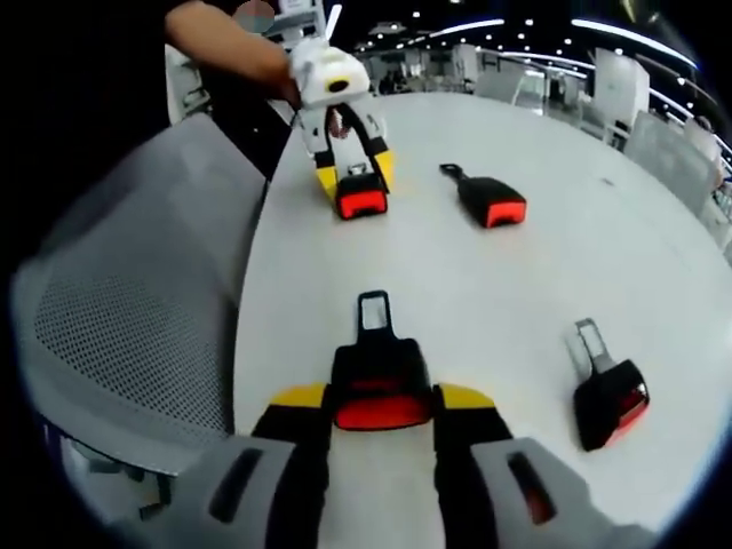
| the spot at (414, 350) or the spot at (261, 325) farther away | the spot at (261, 325) |
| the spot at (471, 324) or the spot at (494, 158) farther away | the spot at (494, 158) |
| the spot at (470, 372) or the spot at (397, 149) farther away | the spot at (397, 149) |
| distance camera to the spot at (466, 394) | 9.2 centimetres |
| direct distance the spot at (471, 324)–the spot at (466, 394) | 6.5 centimetres |
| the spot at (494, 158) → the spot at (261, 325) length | 41.0 centimetres |
